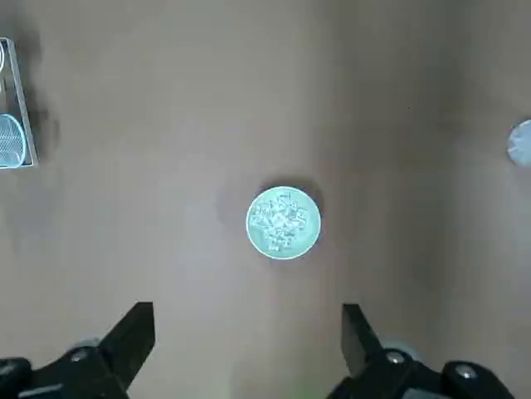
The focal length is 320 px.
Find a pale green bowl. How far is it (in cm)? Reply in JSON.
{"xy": [304, 238], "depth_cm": 61.3}
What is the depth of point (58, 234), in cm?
64.3
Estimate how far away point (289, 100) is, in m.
0.60
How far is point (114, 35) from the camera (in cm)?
58.6
